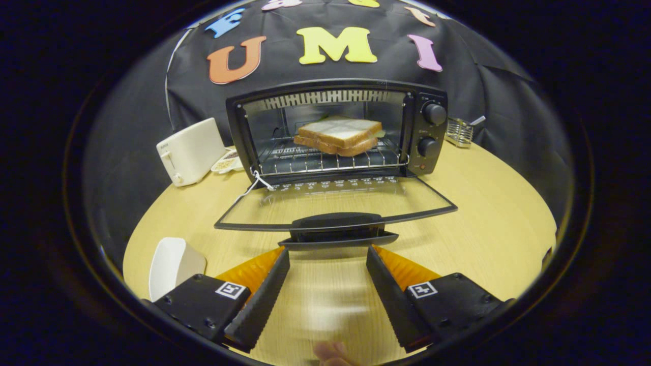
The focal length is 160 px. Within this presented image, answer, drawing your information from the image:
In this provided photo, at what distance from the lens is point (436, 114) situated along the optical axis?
0.560 ft

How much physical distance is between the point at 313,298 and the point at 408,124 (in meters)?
0.268

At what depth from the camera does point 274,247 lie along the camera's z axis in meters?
0.173

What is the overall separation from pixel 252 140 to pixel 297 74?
542 mm

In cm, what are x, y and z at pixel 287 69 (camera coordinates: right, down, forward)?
(-18.2, -56.5, 49.6)

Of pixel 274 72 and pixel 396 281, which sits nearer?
pixel 396 281

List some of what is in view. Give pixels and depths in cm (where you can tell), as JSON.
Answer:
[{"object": "toaster oven", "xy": [335, 131]}, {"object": "white square marker", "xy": [232, 291], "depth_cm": 5.6}, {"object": "pale wood table", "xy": [499, 203]}]

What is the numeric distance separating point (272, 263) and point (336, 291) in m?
0.066

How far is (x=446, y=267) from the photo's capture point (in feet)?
0.385

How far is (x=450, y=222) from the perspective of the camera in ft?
0.579

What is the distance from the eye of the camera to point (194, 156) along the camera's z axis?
0.982 ft

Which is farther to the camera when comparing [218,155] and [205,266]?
[218,155]

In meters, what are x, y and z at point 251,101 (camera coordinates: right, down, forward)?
(-0.106, -0.130, 0.172)

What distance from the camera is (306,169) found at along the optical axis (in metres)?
0.262

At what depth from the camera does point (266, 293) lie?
7.2 cm

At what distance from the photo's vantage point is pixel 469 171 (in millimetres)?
280

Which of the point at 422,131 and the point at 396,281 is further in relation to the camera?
the point at 422,131
